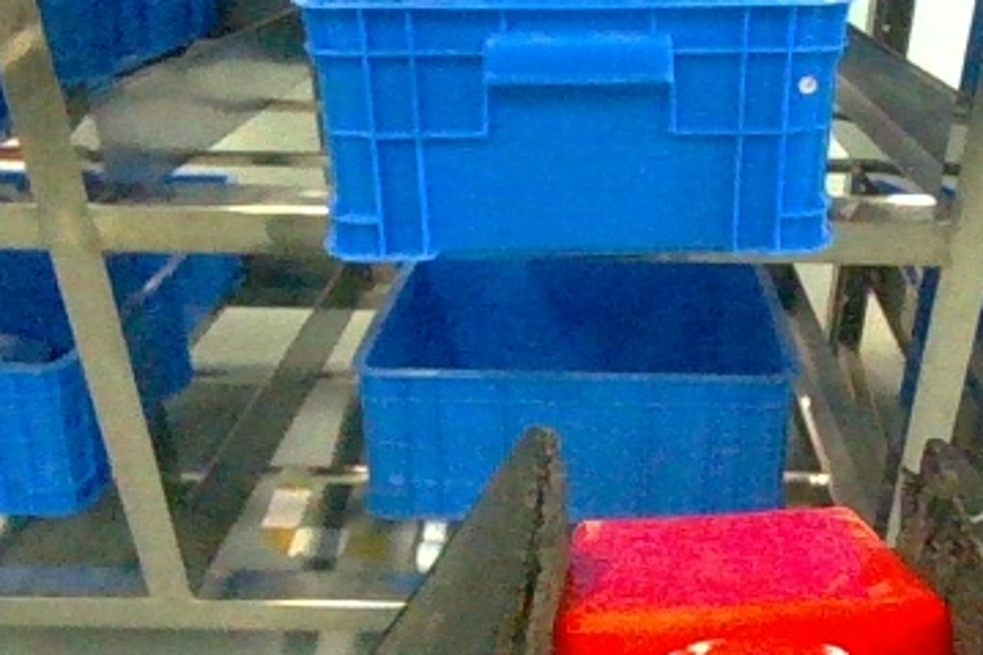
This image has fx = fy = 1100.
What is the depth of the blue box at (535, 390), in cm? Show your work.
Physical size ~ 41.0 cm
Endpoints: (360, 390), (792, 390)
Size in the image = 792 - 360 = 432 px
Depth = focal length * physical size / size in the image = 1100 * 41.0 / 432 = 104.4 cm
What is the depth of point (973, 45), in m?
0.752
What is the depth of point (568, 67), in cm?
61.9
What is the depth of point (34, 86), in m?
0.733
